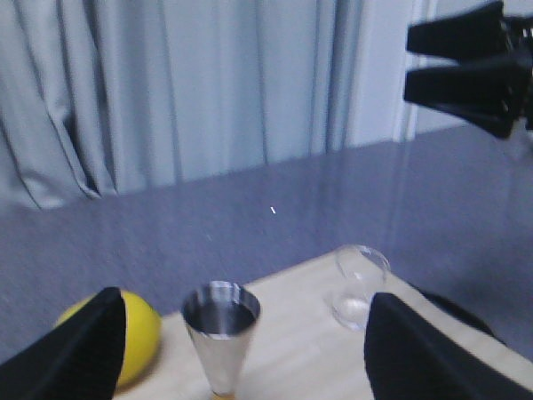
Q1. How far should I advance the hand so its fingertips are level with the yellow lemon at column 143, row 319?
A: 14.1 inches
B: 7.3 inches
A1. B

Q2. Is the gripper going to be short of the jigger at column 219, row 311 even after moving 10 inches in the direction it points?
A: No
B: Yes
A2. A

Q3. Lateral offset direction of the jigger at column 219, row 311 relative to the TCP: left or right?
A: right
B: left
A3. B

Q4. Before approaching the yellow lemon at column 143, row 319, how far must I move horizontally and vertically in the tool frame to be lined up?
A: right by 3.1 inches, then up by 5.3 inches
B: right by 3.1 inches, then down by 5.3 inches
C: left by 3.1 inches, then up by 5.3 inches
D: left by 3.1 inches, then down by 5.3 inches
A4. D

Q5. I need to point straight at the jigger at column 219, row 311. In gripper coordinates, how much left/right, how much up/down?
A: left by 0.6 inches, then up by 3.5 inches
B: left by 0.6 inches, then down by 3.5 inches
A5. B

